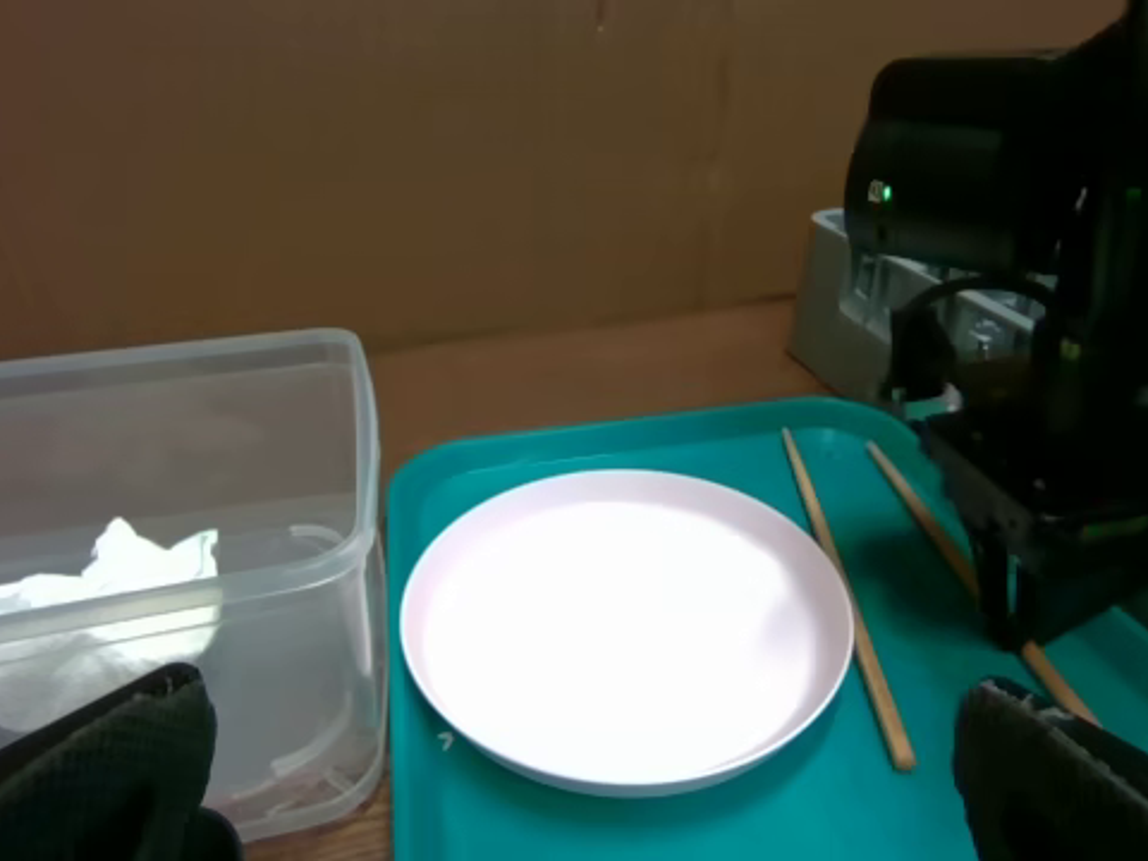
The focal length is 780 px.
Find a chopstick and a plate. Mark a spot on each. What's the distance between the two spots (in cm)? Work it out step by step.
Chopstick: pixel (886, 709), depth ≈ 29.7 cm
Plate: pixel (625, 608), depth ≈ 34.4 cm
Offset in the image plane ≈ 10.2 cm
Depth offset = 34.4 - 29.7 = 4.7 cm
Distance = sqrt(offset in the image plane^2 + depth offset^2) = sqrt(10.2^2 + 4.7^2) = 11.2 cm
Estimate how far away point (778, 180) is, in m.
0.633
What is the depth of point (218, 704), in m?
0.238
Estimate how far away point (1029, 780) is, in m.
0.081
